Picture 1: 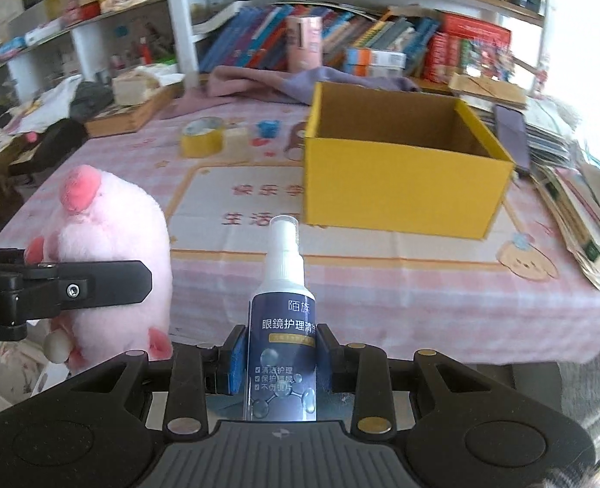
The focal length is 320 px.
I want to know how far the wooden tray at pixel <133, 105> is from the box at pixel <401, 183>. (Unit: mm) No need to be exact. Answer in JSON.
{"answer_mm": 643}
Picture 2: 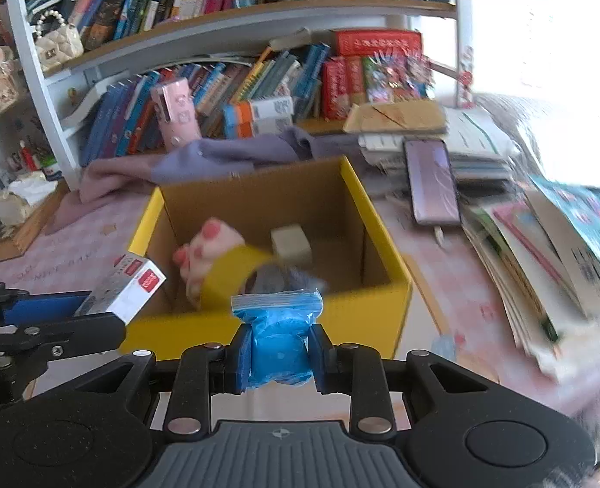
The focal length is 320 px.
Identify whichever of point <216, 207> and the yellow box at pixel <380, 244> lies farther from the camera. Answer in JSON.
{"answer": "point <216, 207>"}
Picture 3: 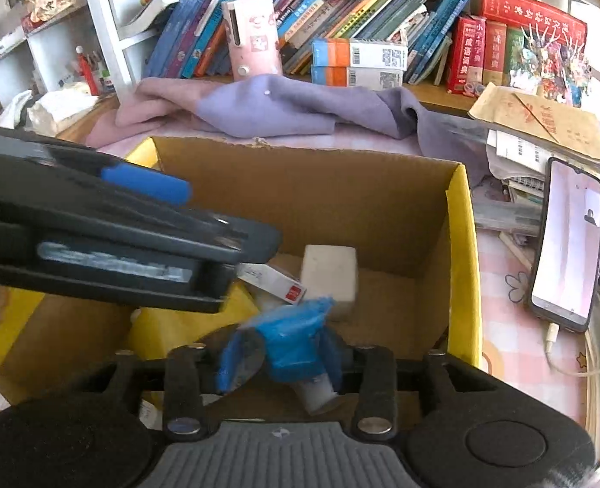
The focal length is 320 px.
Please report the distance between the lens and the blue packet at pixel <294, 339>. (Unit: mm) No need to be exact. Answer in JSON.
{"answer_mm": 134}
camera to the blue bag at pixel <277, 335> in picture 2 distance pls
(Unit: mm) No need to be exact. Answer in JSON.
{"answer_mm": 134}
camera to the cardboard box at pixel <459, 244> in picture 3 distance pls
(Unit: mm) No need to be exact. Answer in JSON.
{"answer_mm": 153}
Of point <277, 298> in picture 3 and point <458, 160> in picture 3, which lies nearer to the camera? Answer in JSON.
{"answer": "point <277, 298> in picture 3"}
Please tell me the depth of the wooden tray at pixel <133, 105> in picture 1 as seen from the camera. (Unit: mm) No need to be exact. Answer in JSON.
{"answer_mm": 645}
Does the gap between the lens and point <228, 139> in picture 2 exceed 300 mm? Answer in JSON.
{"answer": true}
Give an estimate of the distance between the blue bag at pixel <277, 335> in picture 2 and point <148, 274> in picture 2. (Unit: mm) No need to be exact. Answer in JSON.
{"answer_mm": 74}
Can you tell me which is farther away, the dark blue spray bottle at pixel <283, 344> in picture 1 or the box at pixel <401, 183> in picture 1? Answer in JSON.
{"answer": "box"}
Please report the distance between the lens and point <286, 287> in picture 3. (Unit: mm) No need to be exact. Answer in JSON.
{"answer_mm": 220}
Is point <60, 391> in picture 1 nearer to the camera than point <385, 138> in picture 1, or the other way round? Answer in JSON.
{"answer": "point <60, 391> in picture 1"}
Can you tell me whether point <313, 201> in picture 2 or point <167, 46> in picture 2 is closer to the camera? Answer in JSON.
{"answer": "point <313, 201> in picture 2"}
